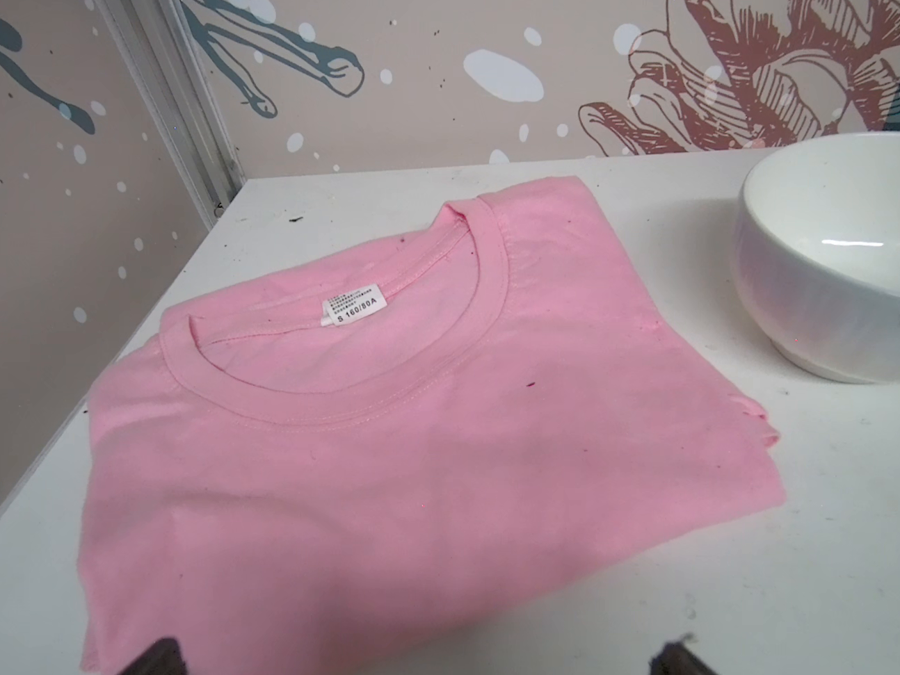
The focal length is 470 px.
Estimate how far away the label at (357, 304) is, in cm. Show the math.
Actual size ≈ 3.4 cm
Edges: (324, 315), (383, 296)
Apparent size = √((383 − 324)² + (315 − 296)²) = 62 px
Distance from the camera = focal length × actual size / apparent size = 470 × 3.4 / 62 = 25.8 cm
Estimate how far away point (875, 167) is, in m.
0.205
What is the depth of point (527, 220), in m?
0.267
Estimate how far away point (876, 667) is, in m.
0.142
